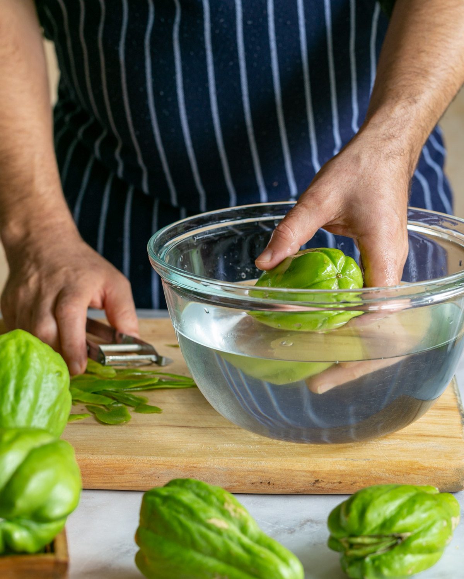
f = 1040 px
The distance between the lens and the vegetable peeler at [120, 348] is forty-five inches.
